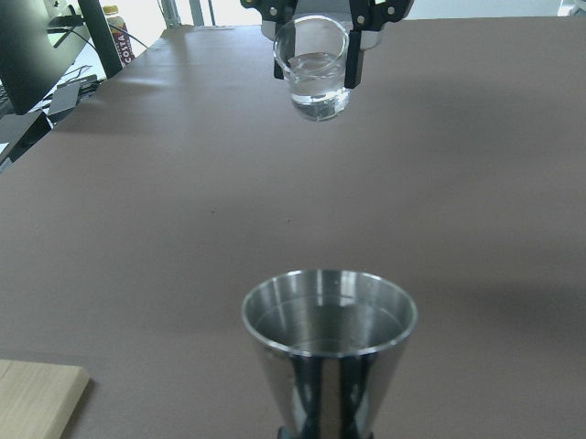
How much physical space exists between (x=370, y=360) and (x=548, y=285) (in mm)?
363

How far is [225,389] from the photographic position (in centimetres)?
33.7

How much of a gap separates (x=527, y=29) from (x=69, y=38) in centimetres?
99.4

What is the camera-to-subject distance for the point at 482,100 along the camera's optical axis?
2.259 ft

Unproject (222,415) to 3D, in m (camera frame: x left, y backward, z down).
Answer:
(0.054, -0.321, 0.146)

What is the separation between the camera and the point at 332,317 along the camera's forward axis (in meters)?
0.143

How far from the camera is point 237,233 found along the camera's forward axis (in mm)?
480

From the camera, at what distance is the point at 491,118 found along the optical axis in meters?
0.639

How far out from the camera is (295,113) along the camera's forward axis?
701mm

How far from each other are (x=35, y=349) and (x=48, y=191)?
0.271 metres

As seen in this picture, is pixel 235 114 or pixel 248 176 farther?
pixel 235 114

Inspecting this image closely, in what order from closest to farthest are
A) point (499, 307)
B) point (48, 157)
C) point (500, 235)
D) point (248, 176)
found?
1. point (499, 307)
2. point (500, 235)
3. point (248, 176)
4. point (48, 157)

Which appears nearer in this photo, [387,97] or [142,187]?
[142,187]

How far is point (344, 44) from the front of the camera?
0.316m

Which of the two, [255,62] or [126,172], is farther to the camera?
[255,62]

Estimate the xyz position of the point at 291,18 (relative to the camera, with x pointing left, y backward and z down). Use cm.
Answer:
(0.1, -32.6, -15.6)

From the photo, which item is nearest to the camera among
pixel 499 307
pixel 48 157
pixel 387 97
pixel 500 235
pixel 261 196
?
pixel 499 307

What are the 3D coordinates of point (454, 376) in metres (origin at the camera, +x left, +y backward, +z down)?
(-0.125, -0.331, 0.120)

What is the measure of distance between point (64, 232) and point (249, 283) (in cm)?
24.7

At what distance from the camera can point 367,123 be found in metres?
0.656

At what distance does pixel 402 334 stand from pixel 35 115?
0.969 m

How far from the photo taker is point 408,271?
41.9 cm

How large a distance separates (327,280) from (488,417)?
0.793 feet
